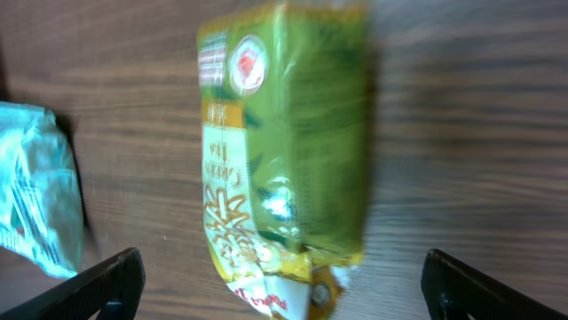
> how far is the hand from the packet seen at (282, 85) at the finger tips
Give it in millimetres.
About 57 millimetres
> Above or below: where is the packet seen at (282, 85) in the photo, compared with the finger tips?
Above
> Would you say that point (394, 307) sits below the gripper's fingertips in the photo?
Yes
